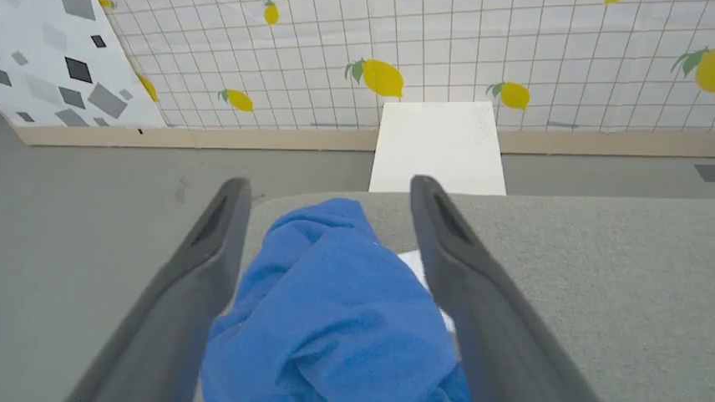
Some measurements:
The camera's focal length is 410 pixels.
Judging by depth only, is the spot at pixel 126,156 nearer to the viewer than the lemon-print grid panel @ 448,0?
No
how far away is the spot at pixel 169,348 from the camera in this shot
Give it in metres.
0.065 m
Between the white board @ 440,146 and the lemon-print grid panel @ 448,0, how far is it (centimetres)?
22.9 cm
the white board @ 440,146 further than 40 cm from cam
Yes
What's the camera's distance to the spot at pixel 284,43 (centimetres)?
70.9 cm
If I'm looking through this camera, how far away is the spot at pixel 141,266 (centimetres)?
74.3 cm
